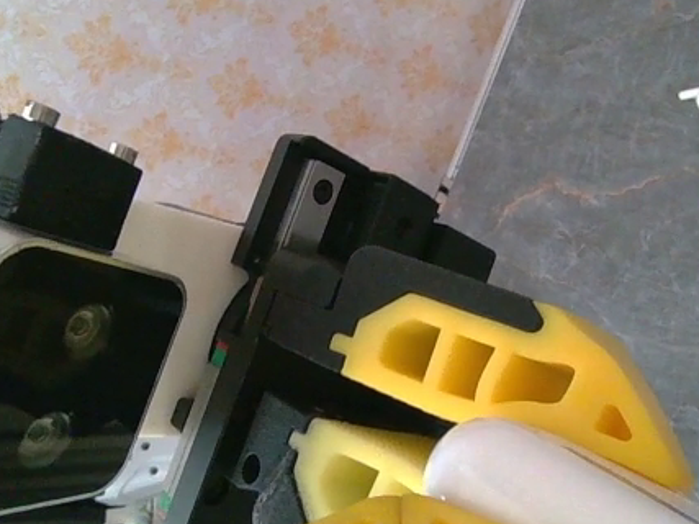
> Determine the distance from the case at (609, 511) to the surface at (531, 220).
Roughly 0.493 m.
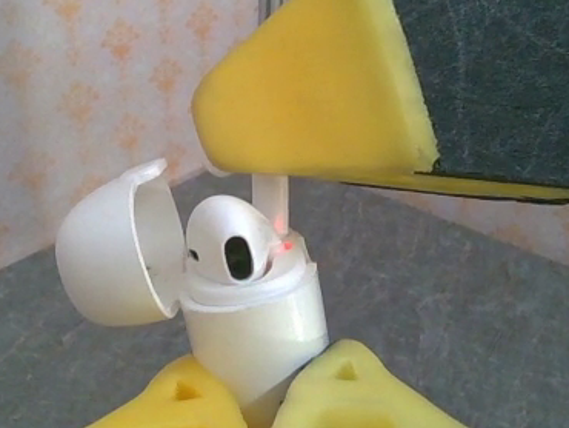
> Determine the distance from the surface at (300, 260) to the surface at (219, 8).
Roughly 0.815 m.
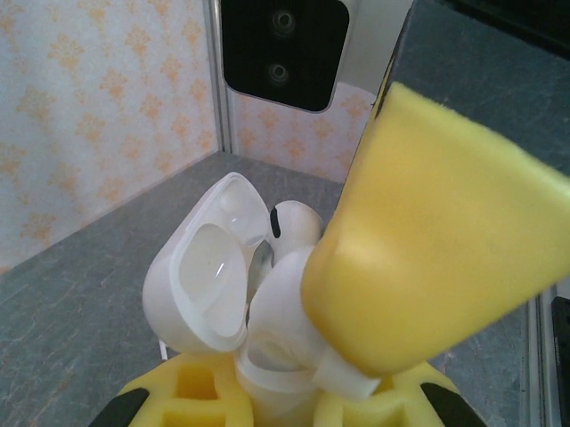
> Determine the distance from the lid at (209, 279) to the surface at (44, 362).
Roughly 0.472 m.
